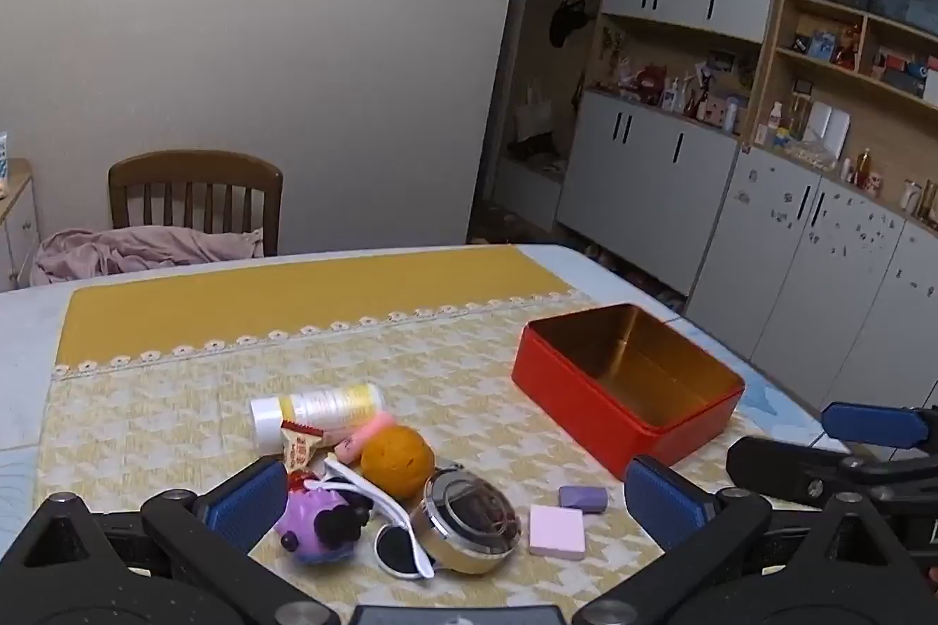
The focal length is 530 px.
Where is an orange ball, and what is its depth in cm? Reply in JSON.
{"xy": [397, 461], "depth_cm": 35.8}
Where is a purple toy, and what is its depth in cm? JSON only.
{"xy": [320, 528], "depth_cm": 29.5}
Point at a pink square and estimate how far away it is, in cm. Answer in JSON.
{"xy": [557, 534], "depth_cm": 36.4}
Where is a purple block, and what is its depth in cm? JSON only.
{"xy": [588, 499], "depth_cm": 39.6}
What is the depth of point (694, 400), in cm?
55.5
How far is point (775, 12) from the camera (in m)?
1.641
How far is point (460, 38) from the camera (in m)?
1.336
